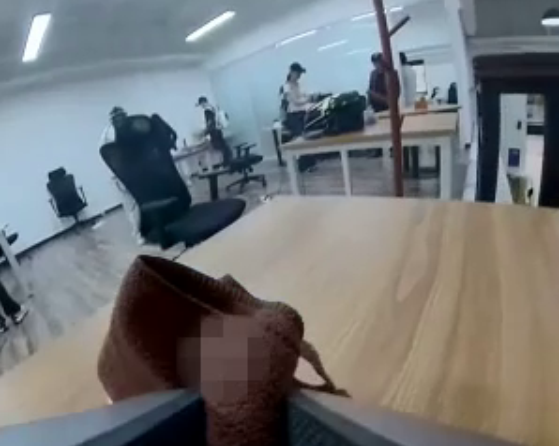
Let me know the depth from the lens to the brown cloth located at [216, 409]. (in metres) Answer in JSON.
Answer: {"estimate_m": 0.08}
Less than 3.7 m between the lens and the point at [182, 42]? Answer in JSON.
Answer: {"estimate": false}
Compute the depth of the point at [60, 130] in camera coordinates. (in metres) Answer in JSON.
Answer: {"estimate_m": 4.01}
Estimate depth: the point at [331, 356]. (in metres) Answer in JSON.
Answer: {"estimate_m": 0.23}
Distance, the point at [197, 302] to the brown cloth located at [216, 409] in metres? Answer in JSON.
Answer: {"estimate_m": 0.04}
